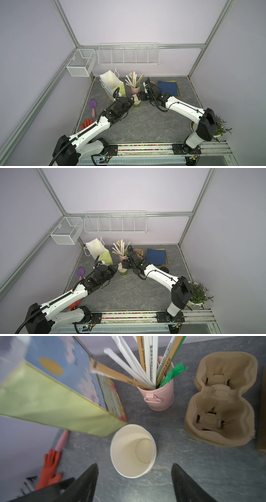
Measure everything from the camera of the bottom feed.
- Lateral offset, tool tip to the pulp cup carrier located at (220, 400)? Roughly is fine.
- Approximately 0.19 meters right.
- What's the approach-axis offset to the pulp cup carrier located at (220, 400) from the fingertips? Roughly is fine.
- About 0.13 meters along the axis.
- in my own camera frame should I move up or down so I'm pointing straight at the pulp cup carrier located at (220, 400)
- Move up in the image.
